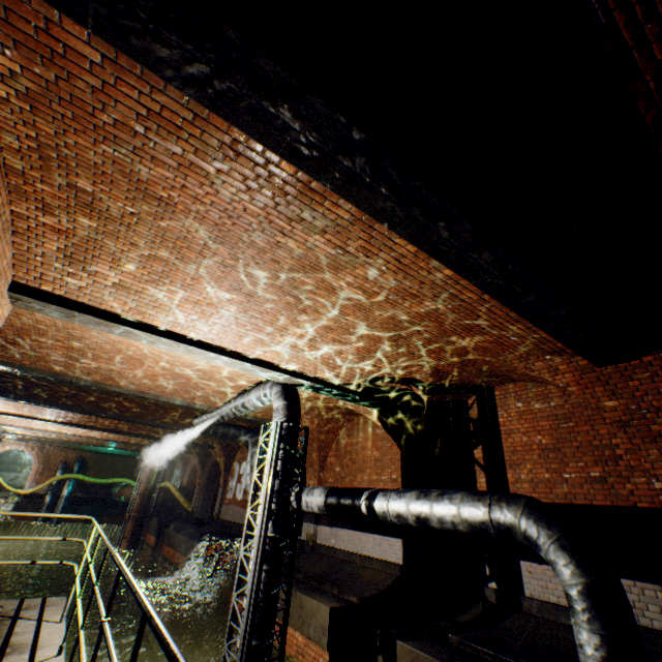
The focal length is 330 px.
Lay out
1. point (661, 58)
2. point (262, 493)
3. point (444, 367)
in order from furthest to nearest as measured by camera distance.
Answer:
point (444, 367) → point (262, 493) → point (661, 58)

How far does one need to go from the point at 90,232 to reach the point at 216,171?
2.32 metres

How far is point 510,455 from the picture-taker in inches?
285

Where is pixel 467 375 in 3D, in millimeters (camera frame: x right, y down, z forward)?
(3125, 1034, 7605)

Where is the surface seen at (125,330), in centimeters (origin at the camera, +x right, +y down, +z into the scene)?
(-356, -1, 574)

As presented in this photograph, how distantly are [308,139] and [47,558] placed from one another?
38.3 metres

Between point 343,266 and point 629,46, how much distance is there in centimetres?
298

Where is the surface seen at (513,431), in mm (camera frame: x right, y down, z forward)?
(4057, 2241, 7355)

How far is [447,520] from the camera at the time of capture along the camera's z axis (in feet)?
16.9

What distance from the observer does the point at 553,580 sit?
19.5 feet

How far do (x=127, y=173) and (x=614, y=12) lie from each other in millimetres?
4057

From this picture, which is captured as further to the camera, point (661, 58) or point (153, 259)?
point (153, 259)

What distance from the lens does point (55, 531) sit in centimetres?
2519

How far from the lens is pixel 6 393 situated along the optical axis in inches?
461

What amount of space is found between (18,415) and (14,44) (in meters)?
18.9

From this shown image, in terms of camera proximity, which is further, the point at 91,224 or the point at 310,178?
the point at 91,224

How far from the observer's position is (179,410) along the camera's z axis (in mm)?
13305

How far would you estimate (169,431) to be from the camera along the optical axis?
1791 centimetres

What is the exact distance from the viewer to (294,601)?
7.93 meters

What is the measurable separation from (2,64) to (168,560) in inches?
792

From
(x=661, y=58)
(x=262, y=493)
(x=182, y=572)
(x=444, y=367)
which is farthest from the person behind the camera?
(x=182, y=572)

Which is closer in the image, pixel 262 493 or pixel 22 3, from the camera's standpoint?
pixel 22 3

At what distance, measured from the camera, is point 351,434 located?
1187 centimetres
